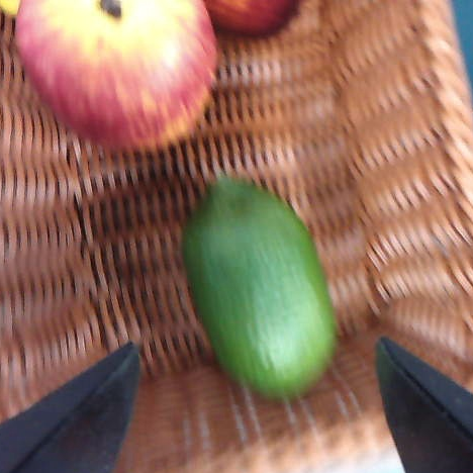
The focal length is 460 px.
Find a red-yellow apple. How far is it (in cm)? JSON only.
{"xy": [115, 67], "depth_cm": 15.1}
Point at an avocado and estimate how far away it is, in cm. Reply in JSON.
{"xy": [258, 287], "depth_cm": 16.4}
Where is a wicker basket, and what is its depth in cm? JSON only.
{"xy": [404, 203], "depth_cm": 19.6}
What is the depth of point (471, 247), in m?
0.17
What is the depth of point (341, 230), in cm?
22.1
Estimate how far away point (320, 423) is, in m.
0.17
